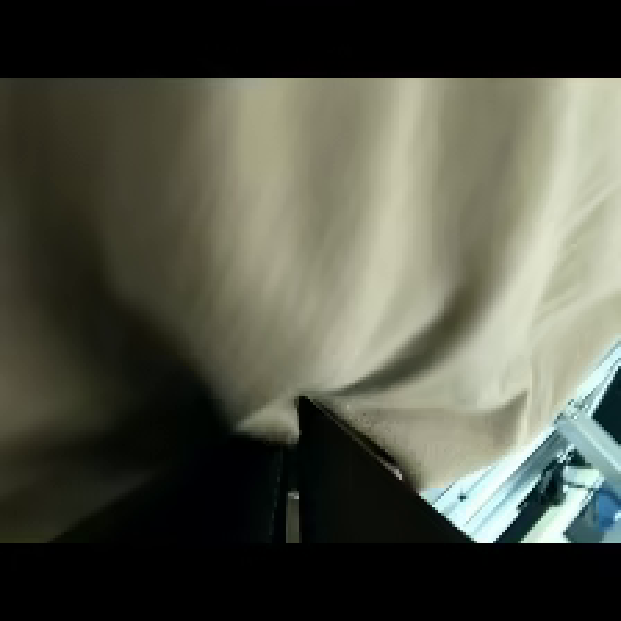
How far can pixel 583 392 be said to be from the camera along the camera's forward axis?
0.60 metres

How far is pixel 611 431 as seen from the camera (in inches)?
27.06

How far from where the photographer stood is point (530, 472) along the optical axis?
26.33 inches

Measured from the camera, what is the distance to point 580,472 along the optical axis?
71.4cm

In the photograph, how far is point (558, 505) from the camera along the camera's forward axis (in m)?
0.74
